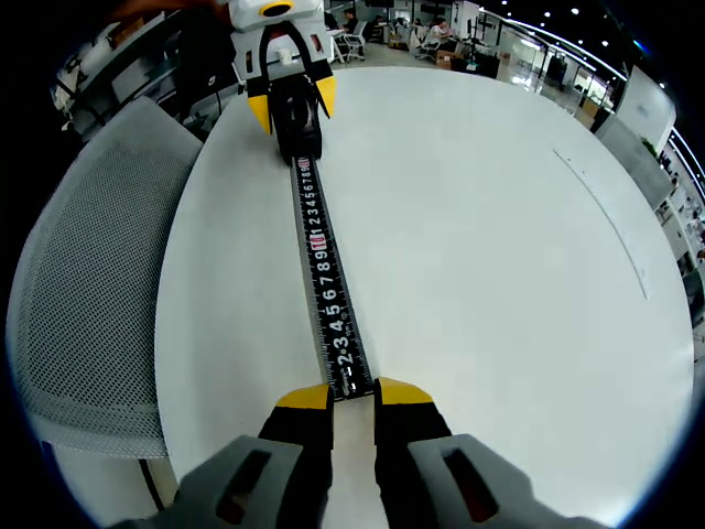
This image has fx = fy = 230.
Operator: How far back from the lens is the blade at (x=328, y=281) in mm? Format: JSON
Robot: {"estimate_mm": 146}
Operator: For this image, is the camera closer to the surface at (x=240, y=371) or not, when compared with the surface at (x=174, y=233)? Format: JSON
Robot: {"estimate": true}
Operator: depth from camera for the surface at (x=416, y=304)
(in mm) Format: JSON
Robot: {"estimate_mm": 149}
